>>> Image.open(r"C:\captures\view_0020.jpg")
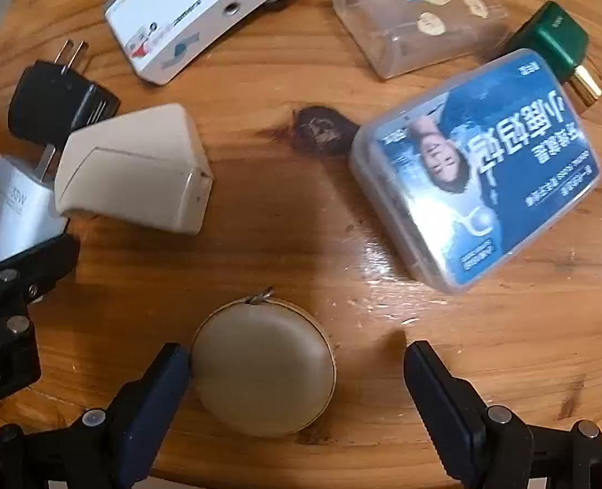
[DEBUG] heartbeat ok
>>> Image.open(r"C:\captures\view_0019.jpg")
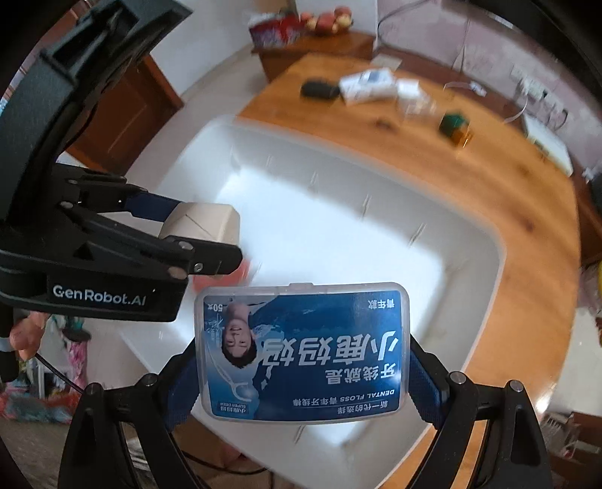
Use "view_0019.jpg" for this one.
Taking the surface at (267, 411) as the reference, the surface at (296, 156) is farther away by 12.5 cm.
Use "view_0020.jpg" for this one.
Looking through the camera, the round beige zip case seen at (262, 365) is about 10.6 cm away.
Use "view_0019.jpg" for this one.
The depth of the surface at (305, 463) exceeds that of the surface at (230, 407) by 6.2 cm.
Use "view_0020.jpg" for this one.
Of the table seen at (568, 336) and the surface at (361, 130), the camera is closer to the surface at (361, 130).
